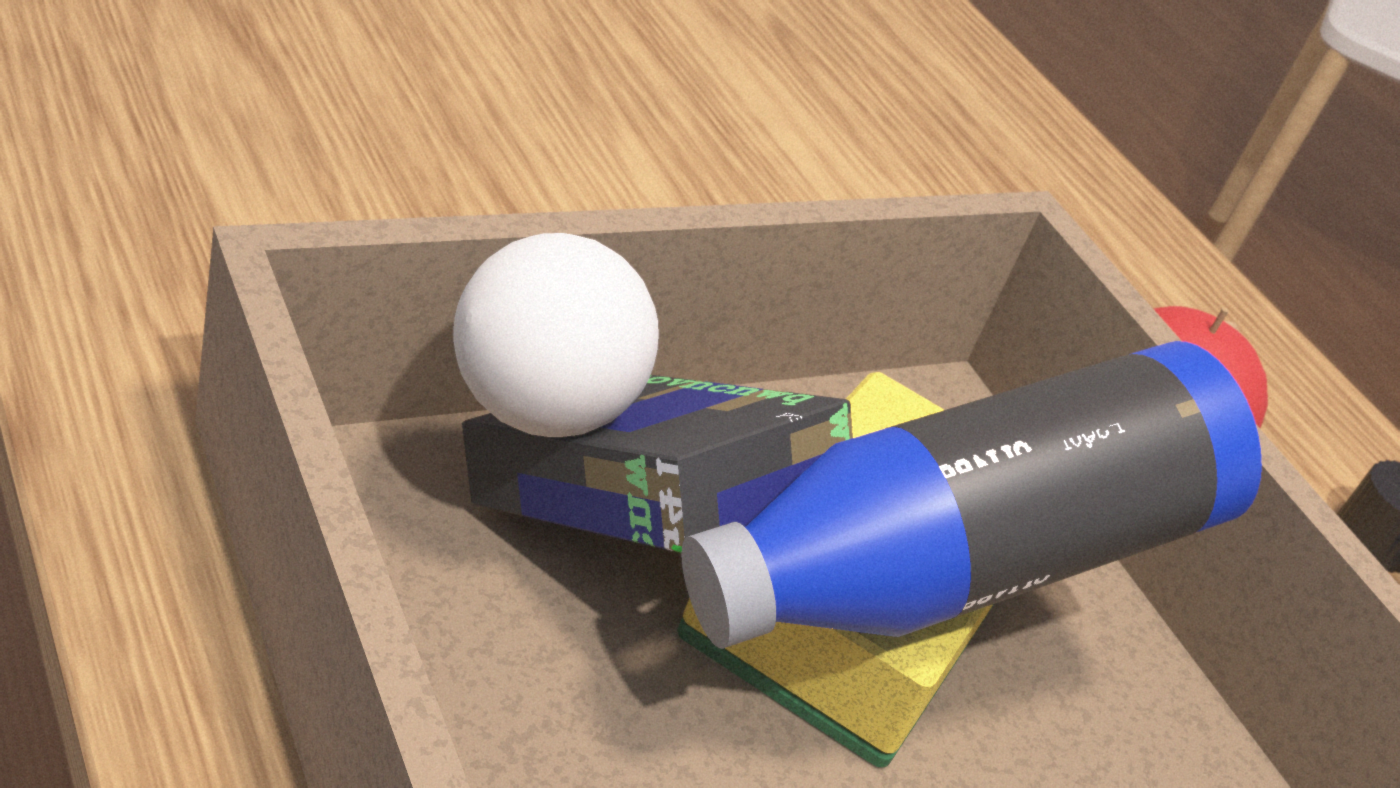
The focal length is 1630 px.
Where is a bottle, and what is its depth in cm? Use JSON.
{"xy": [987, 501], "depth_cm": 41.7}
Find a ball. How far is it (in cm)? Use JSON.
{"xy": [556, 335], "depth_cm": 42.7}
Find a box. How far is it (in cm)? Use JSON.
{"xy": [658, 460], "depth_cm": 43.1}
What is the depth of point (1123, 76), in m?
2.638
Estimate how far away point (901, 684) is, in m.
0.448
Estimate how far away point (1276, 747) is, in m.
0.511
